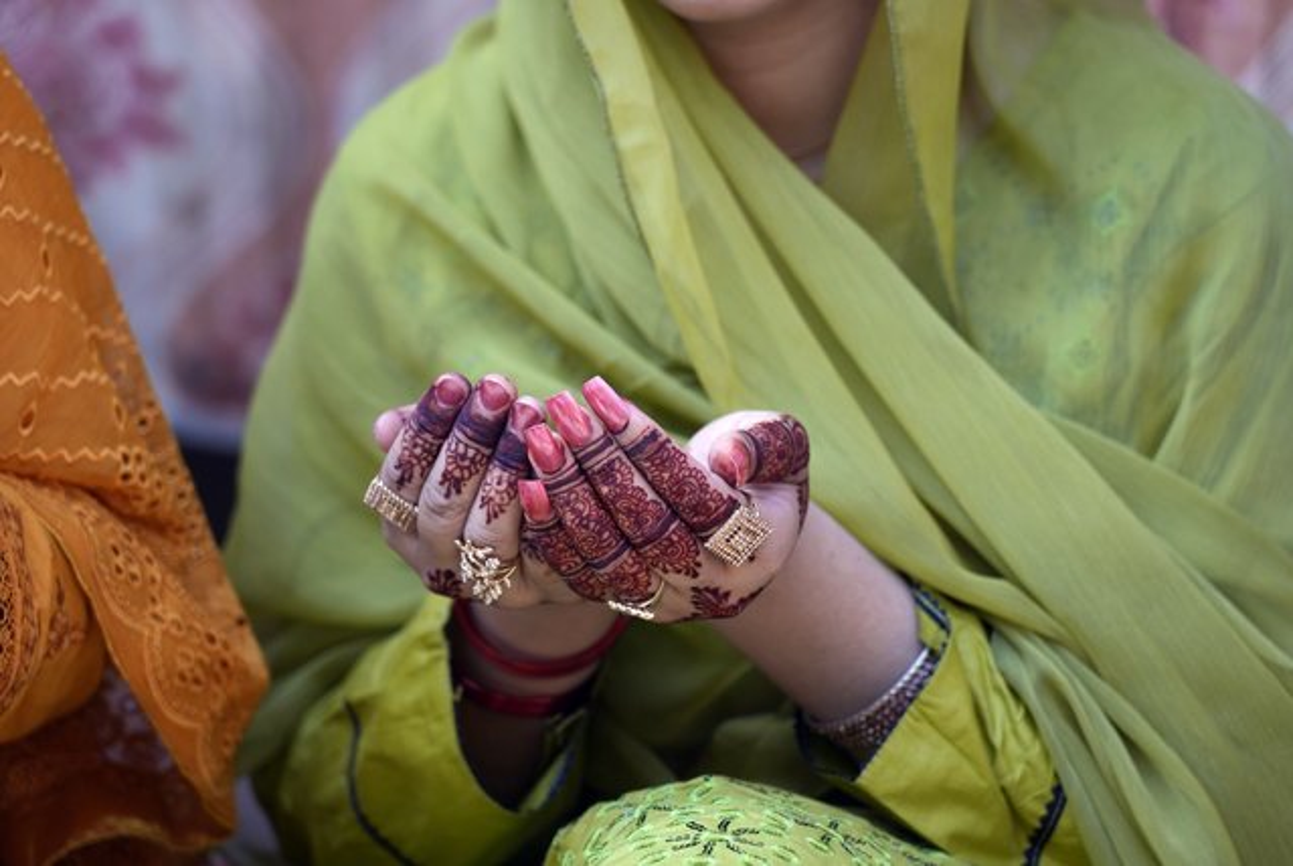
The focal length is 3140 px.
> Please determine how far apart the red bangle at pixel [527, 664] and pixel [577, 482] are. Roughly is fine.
About 0.2 m.
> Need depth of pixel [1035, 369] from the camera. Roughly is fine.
About 1.3 m.
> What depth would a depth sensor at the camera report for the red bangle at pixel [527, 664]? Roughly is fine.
About 1.3 m.
